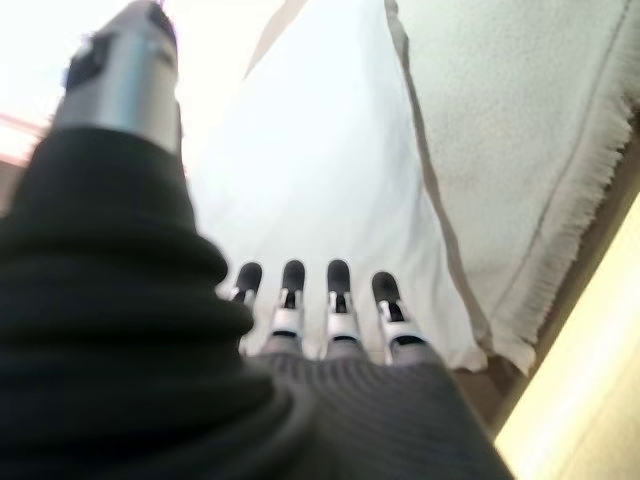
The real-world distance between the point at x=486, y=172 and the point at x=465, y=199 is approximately 0.047m.
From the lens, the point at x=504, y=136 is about 0.406m away.
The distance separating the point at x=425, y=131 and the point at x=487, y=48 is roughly 0.132m.
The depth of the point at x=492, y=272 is 0.416m.
